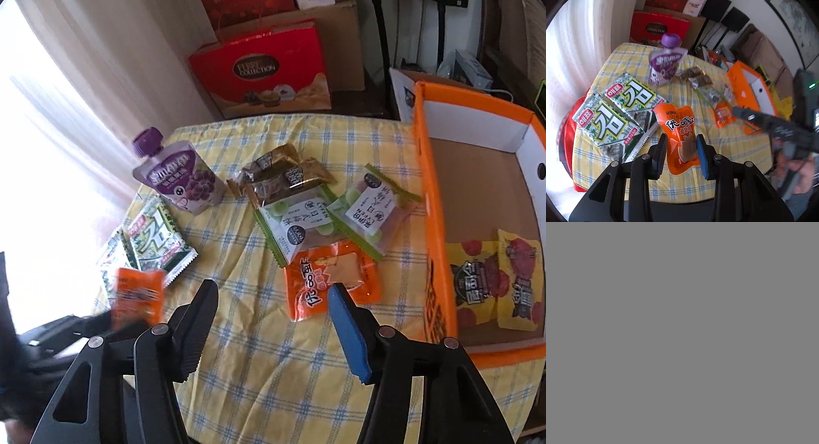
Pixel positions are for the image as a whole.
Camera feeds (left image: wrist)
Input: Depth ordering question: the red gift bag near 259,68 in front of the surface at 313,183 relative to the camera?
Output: no
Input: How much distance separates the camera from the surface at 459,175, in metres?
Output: 0.189 metres
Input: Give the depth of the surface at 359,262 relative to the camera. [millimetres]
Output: 182 millimetres
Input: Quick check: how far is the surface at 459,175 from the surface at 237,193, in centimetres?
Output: 25.4 centimetres
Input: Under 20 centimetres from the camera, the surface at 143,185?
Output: no
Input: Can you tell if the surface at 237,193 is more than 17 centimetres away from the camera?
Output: yes
